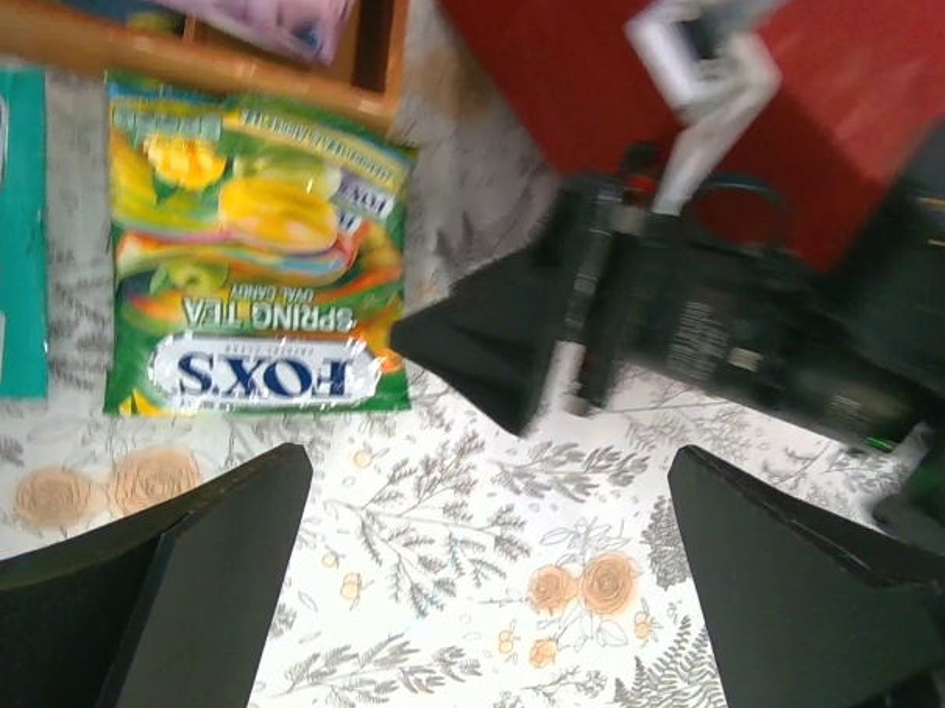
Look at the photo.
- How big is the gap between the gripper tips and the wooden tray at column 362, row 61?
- The wooden tray at column 362, row 61 is 25.3 centimetres away.
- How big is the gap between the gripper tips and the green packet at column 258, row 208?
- The green packet at column 258, row 208 is 19.1 centimetres away.
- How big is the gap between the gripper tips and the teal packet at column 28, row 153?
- The teal packet at column 28, row 153 is 24.6 centimetres away.
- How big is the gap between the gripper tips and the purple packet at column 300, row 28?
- The purple packet at column 300, row 28 is 20.6 centimetres away.
